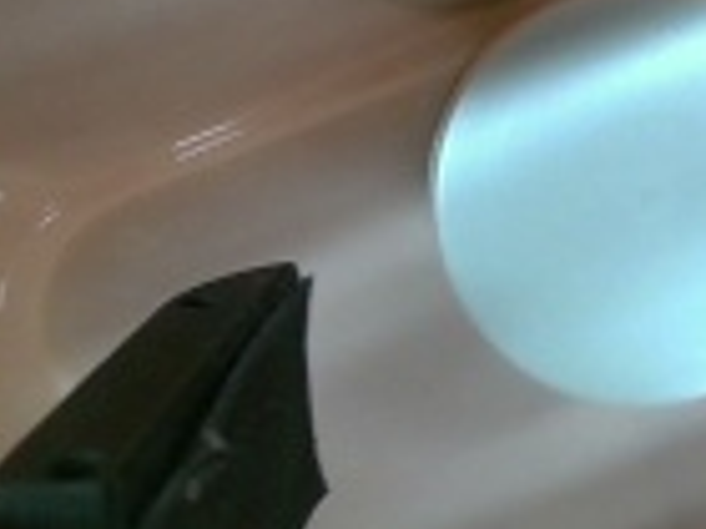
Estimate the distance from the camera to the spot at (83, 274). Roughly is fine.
6 inches.
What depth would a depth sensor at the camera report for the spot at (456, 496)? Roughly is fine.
6 inches.
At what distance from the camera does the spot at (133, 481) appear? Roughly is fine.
3 inches.
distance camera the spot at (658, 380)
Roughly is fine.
4 inches.
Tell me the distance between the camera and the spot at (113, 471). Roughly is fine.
3 inches.
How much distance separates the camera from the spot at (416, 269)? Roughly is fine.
6 inches.
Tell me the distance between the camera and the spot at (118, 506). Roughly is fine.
3 inches.
